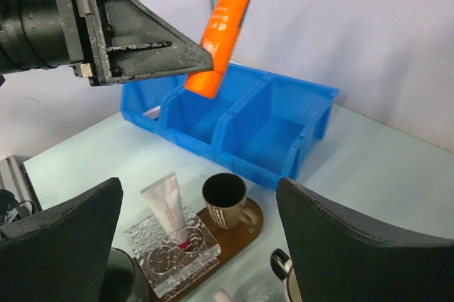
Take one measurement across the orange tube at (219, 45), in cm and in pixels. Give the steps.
Actual size ~ 2.6 cm
Edges: (202, 39), (233, 50)
Size in the image = sqrt((233 - 202)**2 + (50 - 39)**2) = 33 px
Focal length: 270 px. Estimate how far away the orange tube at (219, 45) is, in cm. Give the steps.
Depth = focal length * actual size / size in the image = 270 * 2.6 / 33 = 21.3 cm
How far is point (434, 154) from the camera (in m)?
0.533
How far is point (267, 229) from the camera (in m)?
0.470
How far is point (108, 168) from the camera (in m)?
0.635
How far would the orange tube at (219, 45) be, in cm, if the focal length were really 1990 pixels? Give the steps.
Depth = focal length * actual size / size in the image = 1990 * 2.6 / 33 = 156.8 cm
